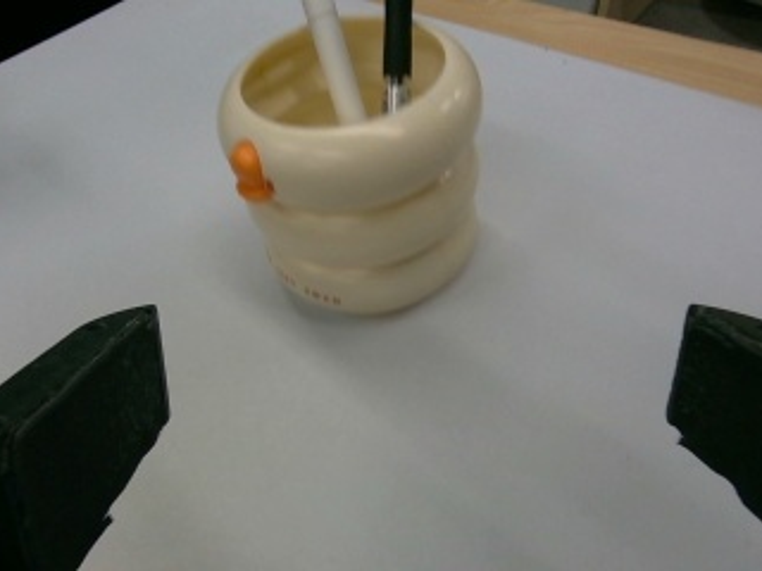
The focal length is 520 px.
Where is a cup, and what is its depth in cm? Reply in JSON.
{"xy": [355, 191], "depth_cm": 17.5}
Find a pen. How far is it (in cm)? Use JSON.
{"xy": [396, 60], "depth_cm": 19.6}
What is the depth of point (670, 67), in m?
0.363
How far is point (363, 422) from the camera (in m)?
0.211
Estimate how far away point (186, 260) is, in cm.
28.0
